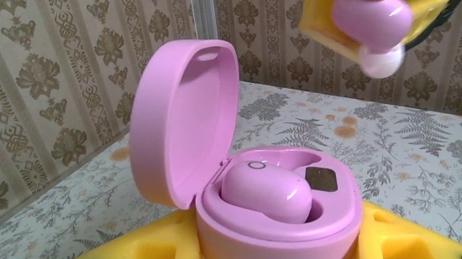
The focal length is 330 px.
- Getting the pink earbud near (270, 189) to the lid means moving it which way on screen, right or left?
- Left
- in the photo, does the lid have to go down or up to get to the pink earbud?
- Down
